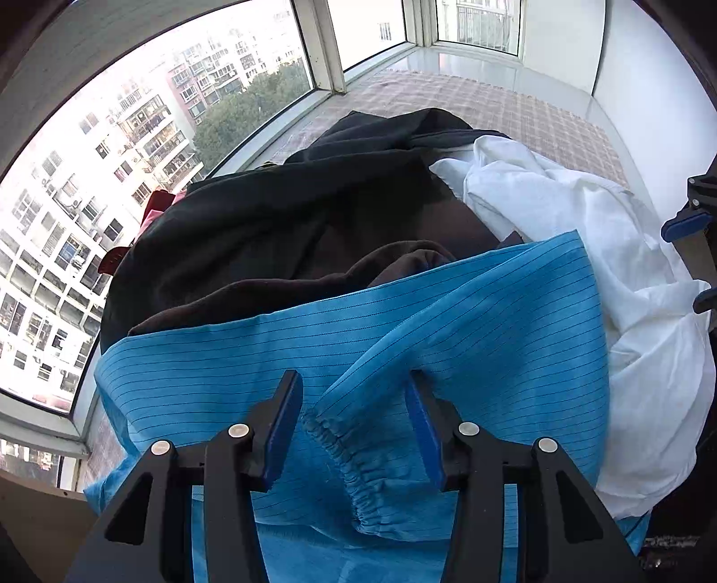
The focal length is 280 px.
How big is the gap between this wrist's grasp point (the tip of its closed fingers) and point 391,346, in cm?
3.7

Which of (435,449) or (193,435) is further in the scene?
(193,435)

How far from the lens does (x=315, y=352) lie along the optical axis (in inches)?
4.80

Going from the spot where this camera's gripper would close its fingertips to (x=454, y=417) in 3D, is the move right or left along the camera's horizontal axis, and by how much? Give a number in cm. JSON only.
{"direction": "right", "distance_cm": 3.2}

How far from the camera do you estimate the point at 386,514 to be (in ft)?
0.321

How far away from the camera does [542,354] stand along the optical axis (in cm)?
11.0

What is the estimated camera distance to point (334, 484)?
0.114 meters

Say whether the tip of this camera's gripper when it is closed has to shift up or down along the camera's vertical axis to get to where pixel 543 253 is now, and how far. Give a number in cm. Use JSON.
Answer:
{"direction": "up", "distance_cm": 5.9}

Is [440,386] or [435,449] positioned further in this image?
[440,386]

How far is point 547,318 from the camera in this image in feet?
0.364

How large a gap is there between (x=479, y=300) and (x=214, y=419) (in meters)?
0.131

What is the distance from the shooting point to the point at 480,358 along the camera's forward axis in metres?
0.110

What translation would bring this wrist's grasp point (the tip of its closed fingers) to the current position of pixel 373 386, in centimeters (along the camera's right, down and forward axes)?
(0.8, -0.3, -2.7)

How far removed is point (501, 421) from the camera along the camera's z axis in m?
0.115

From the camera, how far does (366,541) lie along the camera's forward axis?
10.5cm

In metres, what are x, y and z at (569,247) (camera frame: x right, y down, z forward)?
(0.111, -0.029, 0.108)

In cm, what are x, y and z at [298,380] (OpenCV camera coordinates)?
(-2.2, 3.0, 10.4)

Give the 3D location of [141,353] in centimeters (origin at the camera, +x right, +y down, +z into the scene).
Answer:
(-11.1, 2.6, 11.1)

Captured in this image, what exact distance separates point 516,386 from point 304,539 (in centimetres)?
13.5

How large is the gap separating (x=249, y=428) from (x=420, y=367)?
0.067m

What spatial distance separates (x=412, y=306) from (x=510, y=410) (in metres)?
0.074

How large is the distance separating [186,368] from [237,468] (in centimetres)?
7.9

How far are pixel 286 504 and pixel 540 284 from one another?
0.158 meters

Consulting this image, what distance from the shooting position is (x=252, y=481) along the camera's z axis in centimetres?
5.8

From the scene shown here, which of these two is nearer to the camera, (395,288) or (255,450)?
(255,450)
